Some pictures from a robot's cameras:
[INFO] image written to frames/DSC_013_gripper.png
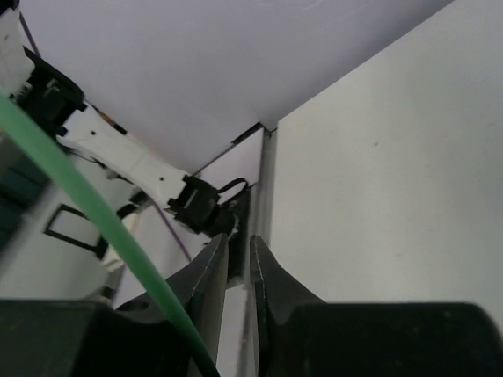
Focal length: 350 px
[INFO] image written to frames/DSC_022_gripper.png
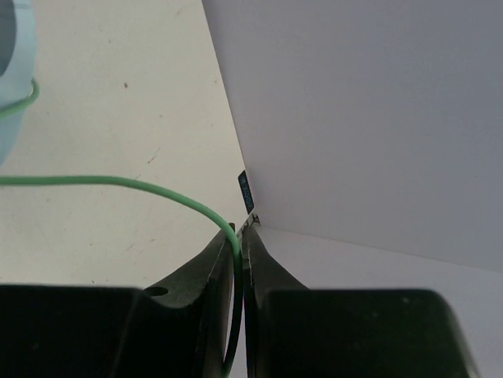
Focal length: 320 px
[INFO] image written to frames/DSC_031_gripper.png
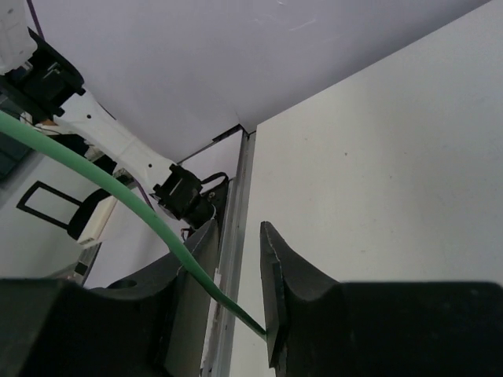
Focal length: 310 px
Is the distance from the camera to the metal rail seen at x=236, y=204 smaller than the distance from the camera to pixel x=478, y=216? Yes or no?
No.

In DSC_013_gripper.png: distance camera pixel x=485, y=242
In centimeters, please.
33.2 cm from the camera.

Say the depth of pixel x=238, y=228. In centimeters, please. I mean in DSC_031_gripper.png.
Roughly 59.0 cm.

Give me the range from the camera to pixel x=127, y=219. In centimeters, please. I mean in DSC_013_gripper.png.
Depth: 105.7 cm.

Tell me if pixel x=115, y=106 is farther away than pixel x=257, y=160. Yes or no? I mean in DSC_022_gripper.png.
No.

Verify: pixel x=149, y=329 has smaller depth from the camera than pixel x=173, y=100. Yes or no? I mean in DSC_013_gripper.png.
Yes.

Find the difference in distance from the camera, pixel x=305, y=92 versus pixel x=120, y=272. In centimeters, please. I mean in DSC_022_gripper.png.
It's 10.1 cm farther away.

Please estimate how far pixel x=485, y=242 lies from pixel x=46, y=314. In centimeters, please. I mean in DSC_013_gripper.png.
Approximately 39.2 cm.

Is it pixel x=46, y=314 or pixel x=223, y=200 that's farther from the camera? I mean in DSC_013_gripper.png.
I think pixel x=223, y=200.

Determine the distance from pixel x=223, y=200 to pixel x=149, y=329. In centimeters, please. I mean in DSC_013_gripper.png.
72.0 cm or so.

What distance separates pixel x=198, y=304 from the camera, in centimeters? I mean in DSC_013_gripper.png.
Its depth is about 7.5 cm.

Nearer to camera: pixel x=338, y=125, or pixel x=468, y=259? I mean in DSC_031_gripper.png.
Pixel x=468, y=259 is closer.

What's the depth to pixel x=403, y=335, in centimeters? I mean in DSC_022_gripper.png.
That's 3.1 cm.

